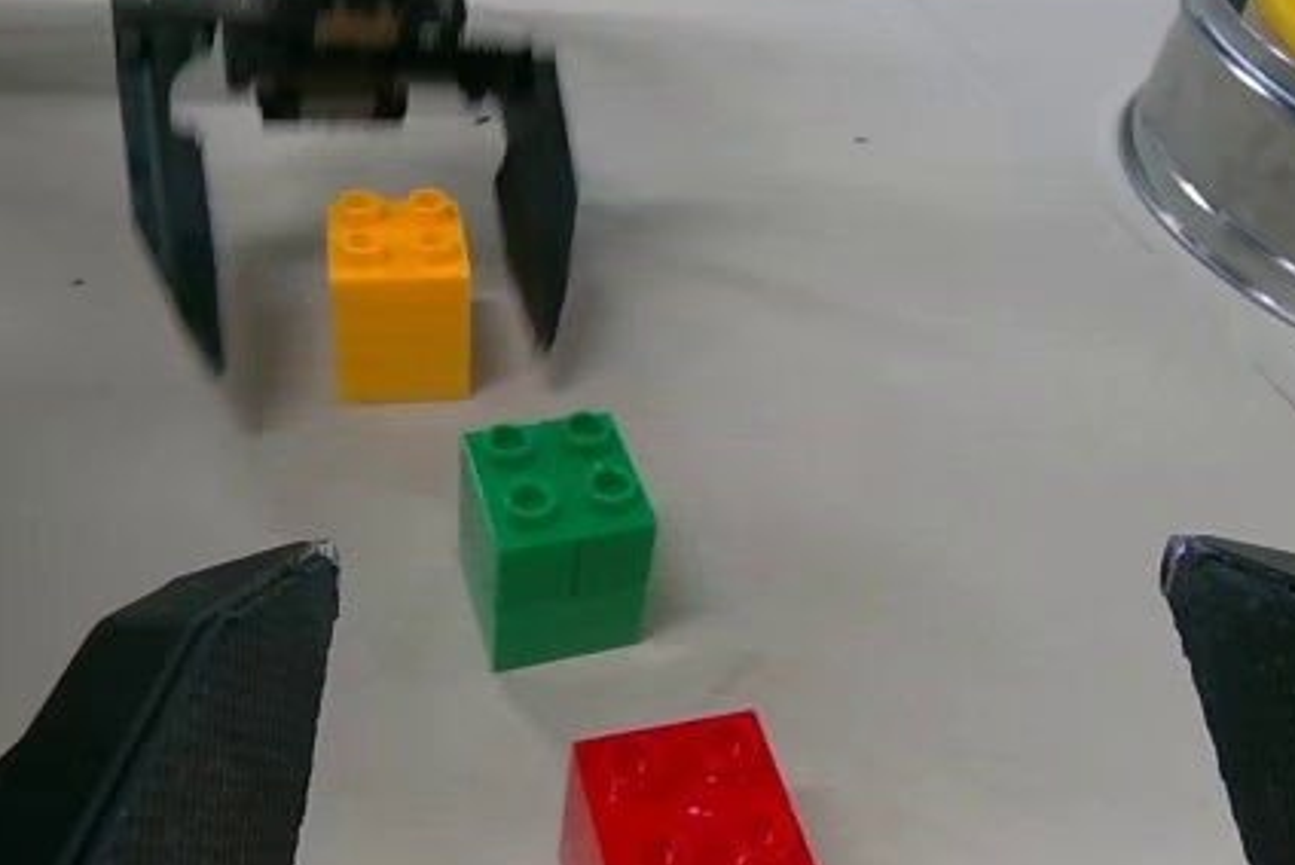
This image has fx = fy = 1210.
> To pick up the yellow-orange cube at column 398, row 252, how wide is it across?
2.9 centimetres
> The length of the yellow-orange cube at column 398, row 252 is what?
4.4 centimetres
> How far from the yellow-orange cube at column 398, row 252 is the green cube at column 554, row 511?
7.9 centimetres
